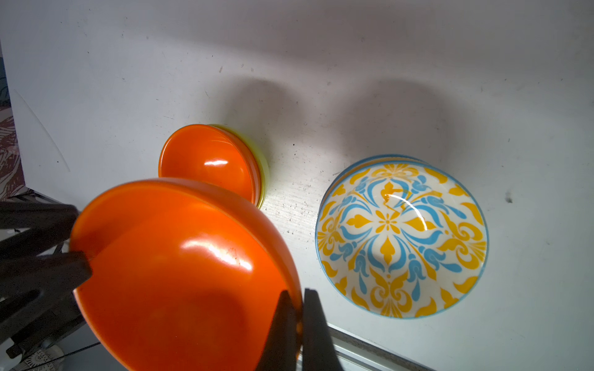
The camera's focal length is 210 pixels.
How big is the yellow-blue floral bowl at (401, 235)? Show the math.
True size ≈ 12.2 cm
Edge pixels: (366, 310), (435, 167)
Apparent size = √((435 − 366)² + (310 − 167)²) = 159 px
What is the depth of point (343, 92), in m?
0.230
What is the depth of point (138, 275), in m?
0.110
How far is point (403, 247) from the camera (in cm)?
19.9
